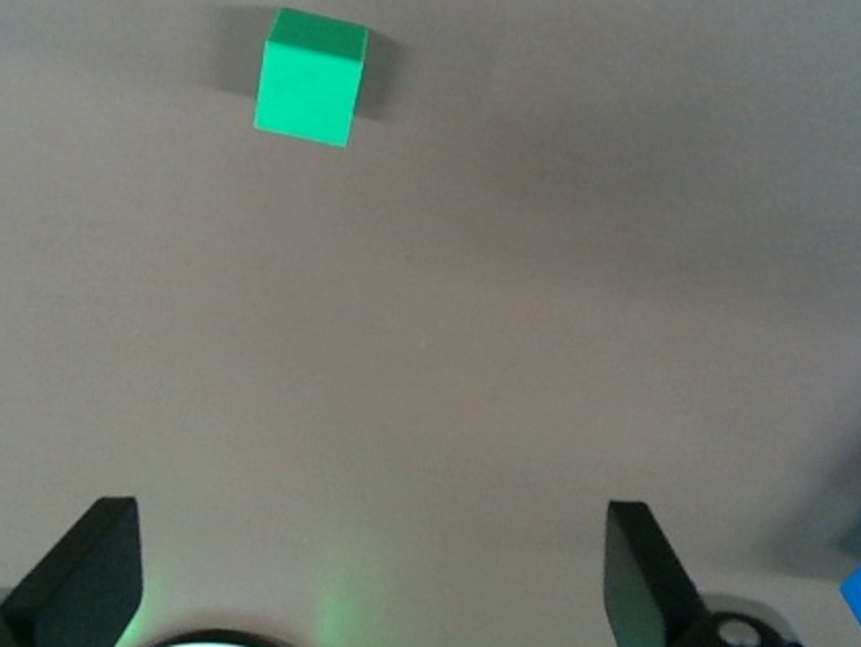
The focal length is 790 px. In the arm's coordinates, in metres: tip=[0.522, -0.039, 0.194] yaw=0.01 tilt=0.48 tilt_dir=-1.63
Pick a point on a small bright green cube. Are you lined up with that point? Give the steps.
Small bright green cube: at (311, 74)
Going straight down, the gripper lands at: (414, 142)
Gap right in the picture ~ -0.035 m
Gap up in the picture ~ 0.043 m
Picture right, in the arm's axes = (cos(yaw), sin(yaw)) = (cos(0.01), sin(0.01)) = (1.000, 0.010)
Picture up, in the arm's axes = (-sin(yaw), cos(yaw)) = (-0.010, 1.000)
Move = gap right * picture right + gap up * picture up = -0.035 * (1.000, 0.010) + 0.043 * (-0.010, 1.000) = (-0.035, 0.043) m
Target = tip + move = (0.522, -0.039) + (-0.035, 0.043) = (0.487, 0.004) m
Distance to move = sqrt((-0.035)**2 + 0.043**2) = 0.055 m
Lined up (within 0.02 m)? 0.055 >= 0.02, so no
